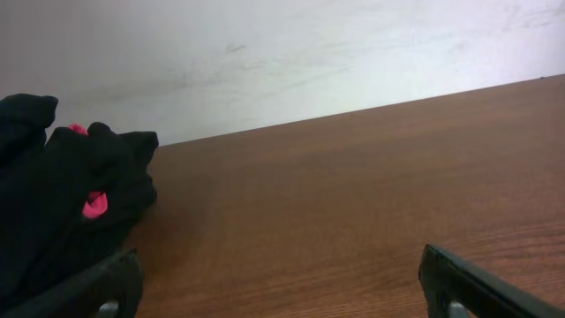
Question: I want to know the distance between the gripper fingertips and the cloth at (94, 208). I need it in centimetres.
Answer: 28.3

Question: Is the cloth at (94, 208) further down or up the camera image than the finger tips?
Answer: up

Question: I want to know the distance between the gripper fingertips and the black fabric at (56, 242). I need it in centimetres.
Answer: 24.3

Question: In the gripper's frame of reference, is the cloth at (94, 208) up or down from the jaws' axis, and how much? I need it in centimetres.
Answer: down by 10.5

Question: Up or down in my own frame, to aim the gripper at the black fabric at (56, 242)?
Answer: down

